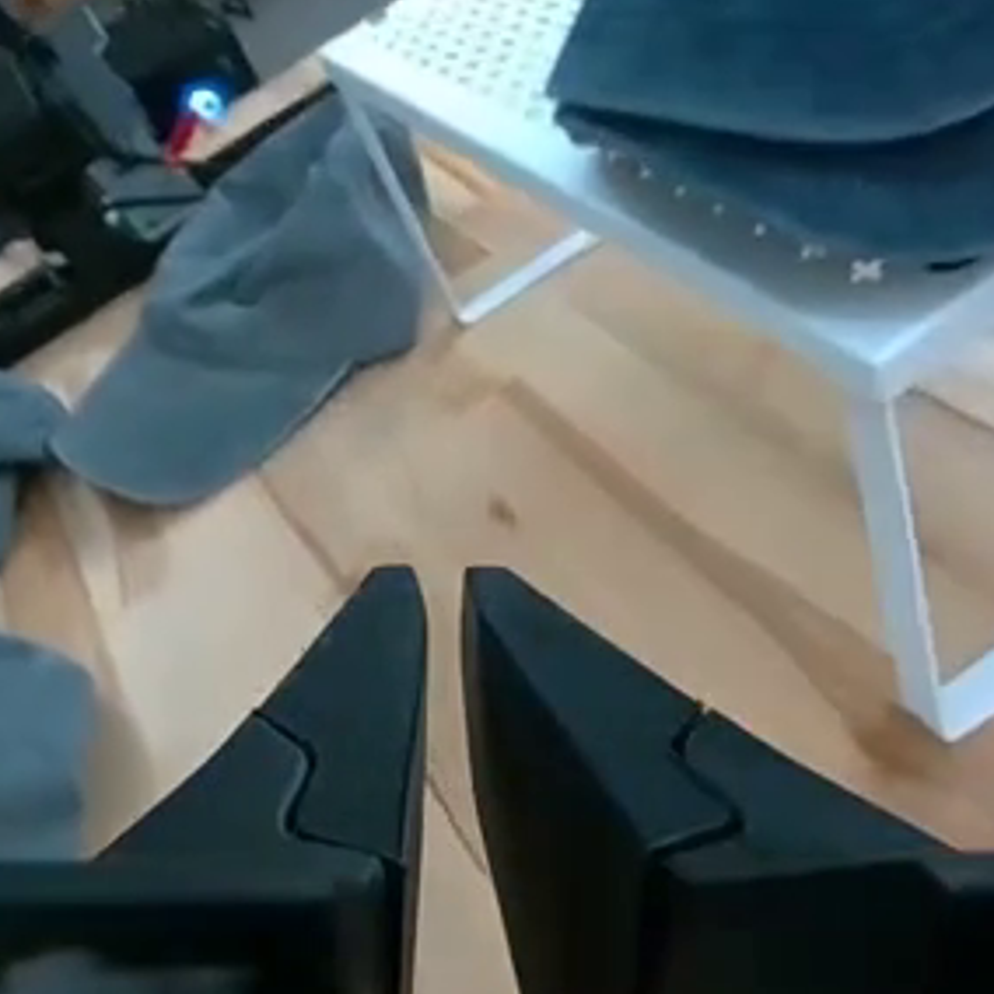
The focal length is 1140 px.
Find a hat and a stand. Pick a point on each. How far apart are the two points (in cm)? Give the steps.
Hat: at (285, 285), depth ~ 57.6 cm
Stand: at (442, 68), depth ~ 43.6 cm
Gap in the image plane ~ 9.4 cm
Depth gap = 57.6 - 43.6 = 14.0 cm
Distance = sqrt(gap in the image plane**2 + depth gap**2) = sqrt(9.4**2 + 14.0**2) = 16.9 cm
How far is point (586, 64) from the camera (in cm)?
25.6
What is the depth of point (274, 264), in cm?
57.7
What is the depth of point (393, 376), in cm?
57.3
